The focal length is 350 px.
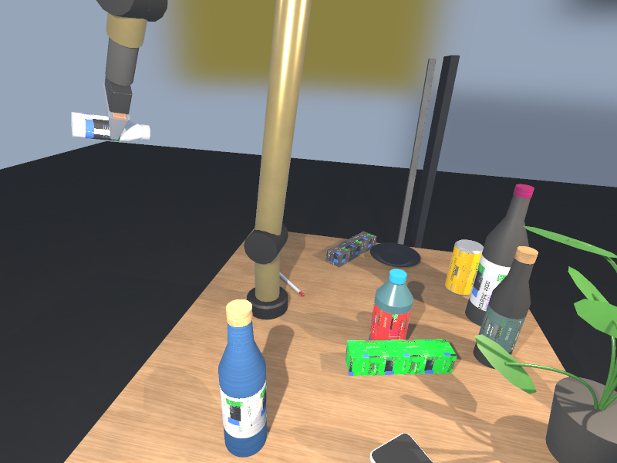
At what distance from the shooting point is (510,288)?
0.587 meters

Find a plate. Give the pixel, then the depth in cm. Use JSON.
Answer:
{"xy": [395, 255], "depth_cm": 101.0}

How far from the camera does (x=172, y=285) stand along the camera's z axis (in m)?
2.207

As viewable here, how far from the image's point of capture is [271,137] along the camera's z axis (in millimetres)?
590

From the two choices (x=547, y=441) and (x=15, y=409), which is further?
(x=15, y=409)

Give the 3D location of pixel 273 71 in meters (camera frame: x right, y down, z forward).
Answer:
(-0.055, -0.249, 0.549)

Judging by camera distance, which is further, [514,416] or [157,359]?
[157,359]

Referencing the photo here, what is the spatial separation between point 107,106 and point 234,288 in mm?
457

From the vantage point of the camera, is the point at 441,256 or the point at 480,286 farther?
the point at 441,256

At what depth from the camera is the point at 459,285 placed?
0.838 meters

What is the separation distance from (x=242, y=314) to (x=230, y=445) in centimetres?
21.6

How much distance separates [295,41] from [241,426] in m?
0.543

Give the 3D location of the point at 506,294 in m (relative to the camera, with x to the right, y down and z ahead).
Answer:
(0.332, 0.106, 0.592)

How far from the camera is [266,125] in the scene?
23.18 inches

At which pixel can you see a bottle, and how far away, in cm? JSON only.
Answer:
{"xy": [499, 253], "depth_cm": 67.9}

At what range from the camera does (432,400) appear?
57.7cm

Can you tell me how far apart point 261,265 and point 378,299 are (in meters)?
0.237

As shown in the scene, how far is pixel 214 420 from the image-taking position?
1.736 feet

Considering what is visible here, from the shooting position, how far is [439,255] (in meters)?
1.026

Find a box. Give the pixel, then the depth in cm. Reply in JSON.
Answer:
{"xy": [399, 357], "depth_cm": 60.5}
